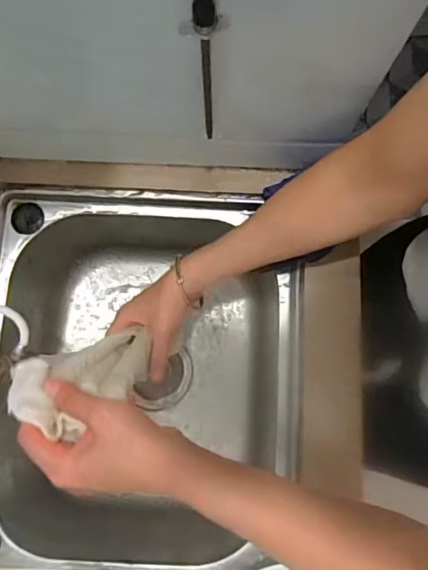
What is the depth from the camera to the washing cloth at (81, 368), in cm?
43.5
